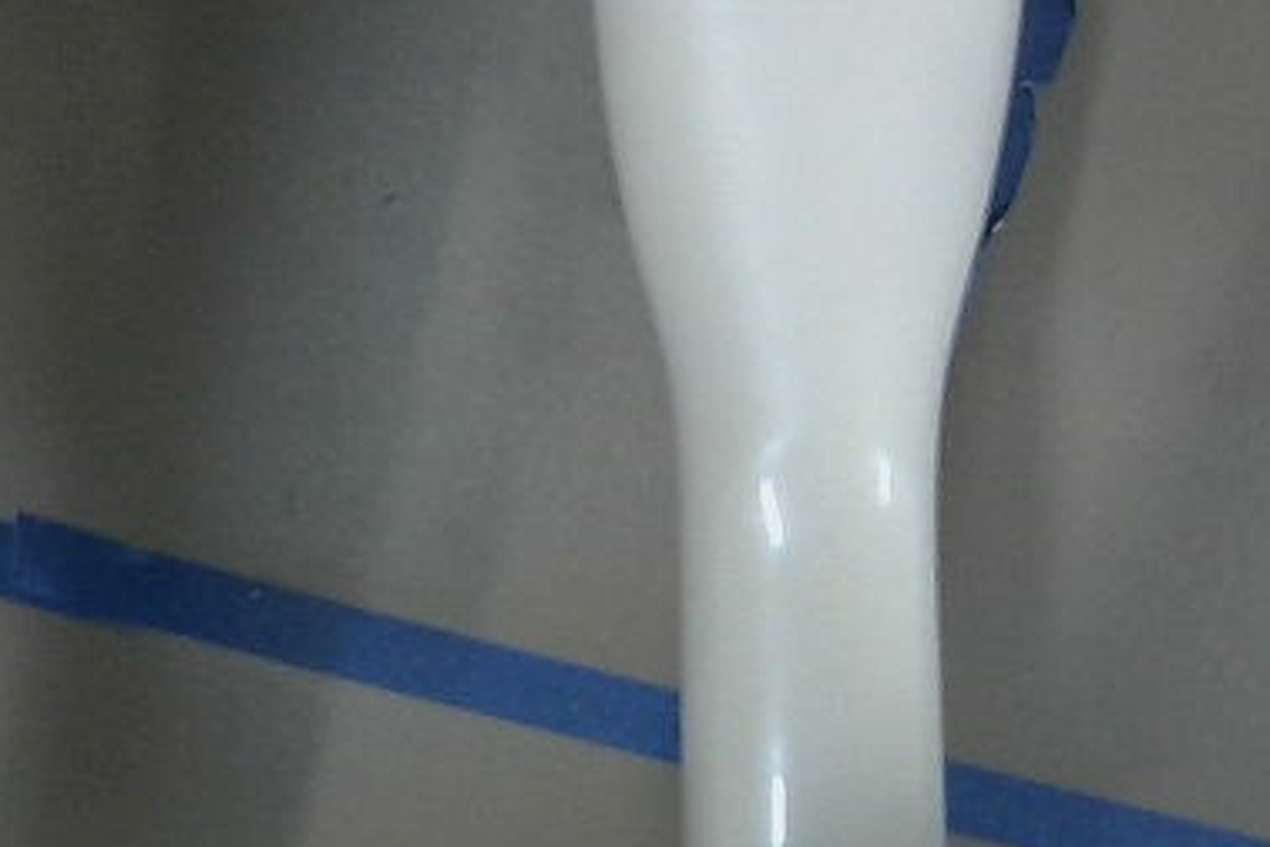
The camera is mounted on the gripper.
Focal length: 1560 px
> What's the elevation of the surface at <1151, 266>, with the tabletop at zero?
0.0 inches
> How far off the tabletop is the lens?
7.5 inches
